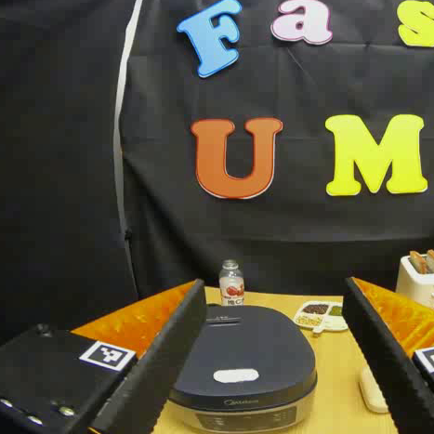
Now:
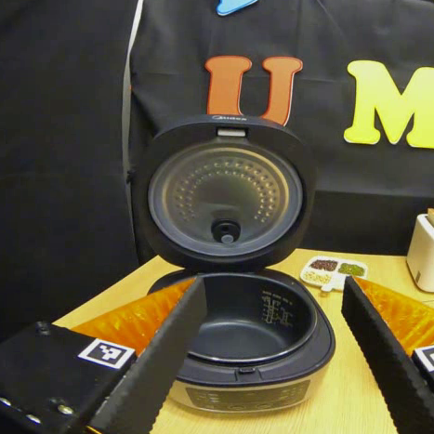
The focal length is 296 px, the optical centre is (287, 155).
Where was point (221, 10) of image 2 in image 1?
[202, 72]
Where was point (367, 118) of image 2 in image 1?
[347, 171]
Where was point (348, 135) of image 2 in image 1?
[330, 189]
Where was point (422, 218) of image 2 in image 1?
[405, 260]
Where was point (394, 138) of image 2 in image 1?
[374, 188]
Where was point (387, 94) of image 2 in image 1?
[364, 146]
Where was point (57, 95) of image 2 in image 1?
[52, 158]
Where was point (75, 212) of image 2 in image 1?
[78, 268]
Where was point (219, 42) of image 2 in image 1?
[202, 104]
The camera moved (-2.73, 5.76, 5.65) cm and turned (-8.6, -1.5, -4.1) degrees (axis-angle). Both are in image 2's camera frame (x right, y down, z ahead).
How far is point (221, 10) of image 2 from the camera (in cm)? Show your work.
In image 1: (202, 72)
Lens distortion: too large to triangulate
Depth ≈ 92.4 cm
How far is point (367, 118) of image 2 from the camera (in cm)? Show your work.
In image 1: (347, 171)
Lens distortion: too large to triangulate
Depth ≈ 91.3 cm
